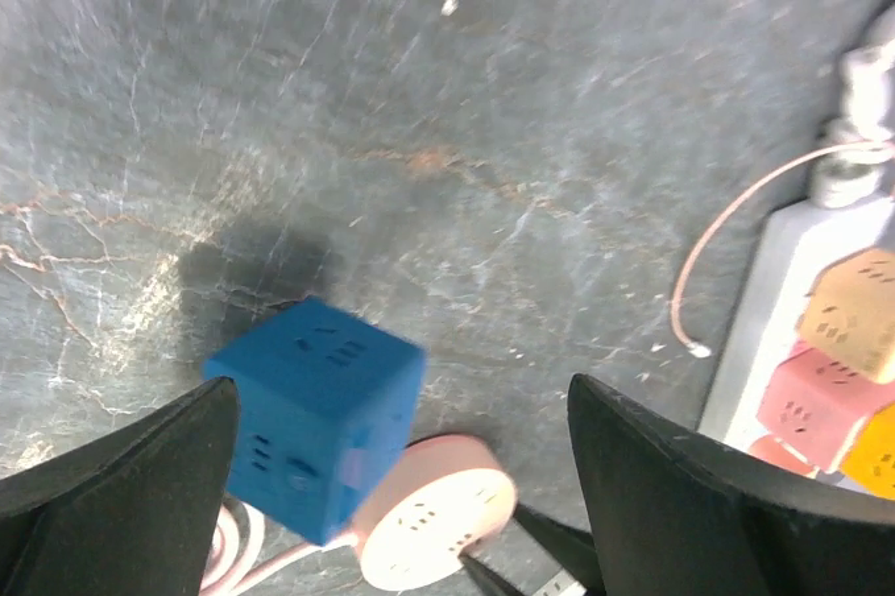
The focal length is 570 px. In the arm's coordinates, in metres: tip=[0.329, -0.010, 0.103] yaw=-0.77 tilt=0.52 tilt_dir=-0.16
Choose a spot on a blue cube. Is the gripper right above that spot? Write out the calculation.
Blue cube: at (327, 375)
Going straight down, the gripper lands at: (295, 240)
Gap right in the image ≈ -0.010 m, after correcting for the viewing angle (in raw pixels, the point is right of the landing spot)
Gap up in the image ≈ -0.020 m
Image right, in the arm's axes = (cos(yaw), sin(yaw)) = (cos(-0.77), sin(-0.77)) = (0.718, -0.696)
Image up, in the arm's axes = (-sin(yaw), cos(yaw)) = (0.696, 0.718)
Move = gap right × image right + gap up × image up = -0.010 × (0.718, -0.696) + (-0.020) × (0.696, 0.718) = (-0.021, -0.007) m
New position = tip + move = (0.329, -0.010) + (-0.021, -0.007) = (0.308, -0.017) m
Distance to move = √((-0.021)² + (-0.007)²) = 0.022 m
Lined up (within 0.02 m)? 0.022 ≥ 0.02, so no
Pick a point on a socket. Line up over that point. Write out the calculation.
Socket: at (439, 506)
Going straight down, the gripper lands at: (295, 240)
Gap right in the image ≈ 0.055 m
Gap up in the image ≈ -0.164 m
Image right, in the arm's axes = (cos(yaw), sin(yaw)) = (cos(-0.77), sin(-0.77)) = (0.718, -0.696)
Image up, in the arm's axes = (-sin(yaw), cos(yaw)) = (0.696, 0.718)
Move = gap right × image right + gap up × image up = 0.055 × (0.718, -0.696) + (-0.164) × (0.696, 0.718) = (-0.075, -0.156) m
New position = tip + move = (0.329, -0.010) + (-0.075, -0.156) = (0.254, -0.166) m
Distance to move = √((-0.075)² + (-0.156)²) = 0.173 m
Already lined up (within 0.02 m)? 0.173 ≥ 0.02, so no
